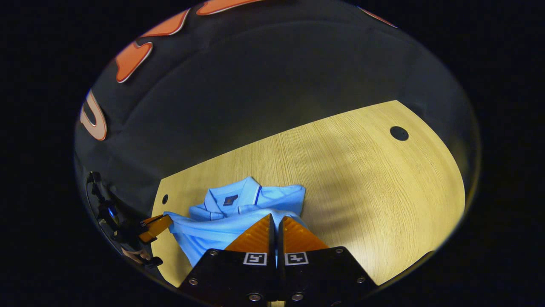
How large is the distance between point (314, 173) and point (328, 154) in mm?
61

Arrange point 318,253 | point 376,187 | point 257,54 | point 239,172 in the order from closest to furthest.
1. point 318,253
2. point 257,54
3. point 376,187
4. point 239,172

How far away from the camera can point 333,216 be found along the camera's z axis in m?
0.19

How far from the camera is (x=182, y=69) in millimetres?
153

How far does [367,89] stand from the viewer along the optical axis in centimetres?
24.4

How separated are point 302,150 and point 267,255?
0.898ft

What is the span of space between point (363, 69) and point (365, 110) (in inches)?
5.91

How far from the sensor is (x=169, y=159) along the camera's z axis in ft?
1.28

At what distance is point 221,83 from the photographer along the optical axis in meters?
0.21

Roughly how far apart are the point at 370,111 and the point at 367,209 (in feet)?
0.99

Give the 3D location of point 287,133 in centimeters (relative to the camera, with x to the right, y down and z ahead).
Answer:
(3.8, -7.4, 37.3)

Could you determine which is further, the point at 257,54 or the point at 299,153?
the point at 299,153

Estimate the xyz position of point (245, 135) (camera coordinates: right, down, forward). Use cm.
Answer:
(-7.8, -6.6, 36.6)

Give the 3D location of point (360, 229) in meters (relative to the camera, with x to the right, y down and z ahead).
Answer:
(0.138, 0.130, 0.156)

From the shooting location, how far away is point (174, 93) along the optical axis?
19.3 centimetres

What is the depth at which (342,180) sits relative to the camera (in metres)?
0.23

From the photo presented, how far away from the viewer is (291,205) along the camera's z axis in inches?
9.15

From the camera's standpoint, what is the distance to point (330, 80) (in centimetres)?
22.7

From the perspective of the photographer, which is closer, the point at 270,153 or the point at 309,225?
the point at 309,225

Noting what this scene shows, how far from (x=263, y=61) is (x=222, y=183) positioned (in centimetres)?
33.8

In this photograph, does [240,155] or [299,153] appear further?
[240,155]

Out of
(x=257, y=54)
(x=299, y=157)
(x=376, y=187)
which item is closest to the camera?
(x=257, y=54)

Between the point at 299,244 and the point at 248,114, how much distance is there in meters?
0.29
